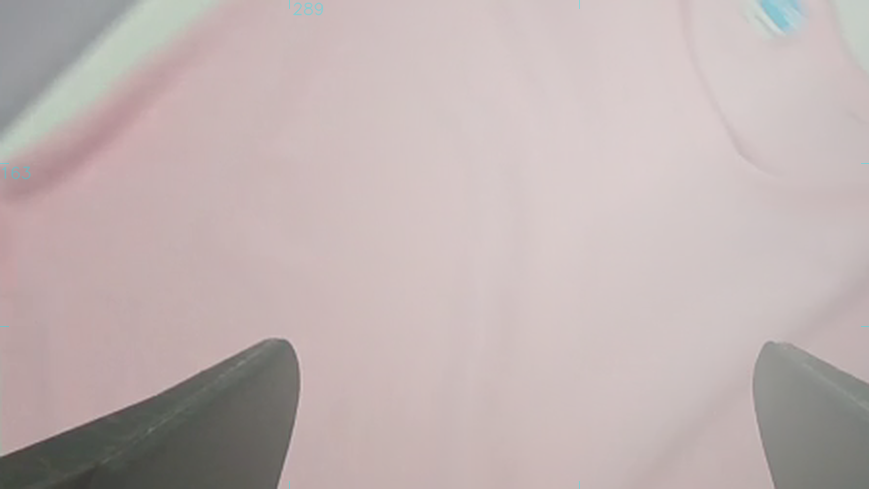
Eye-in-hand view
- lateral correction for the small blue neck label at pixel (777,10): right
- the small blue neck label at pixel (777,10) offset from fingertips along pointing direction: 0.20 m
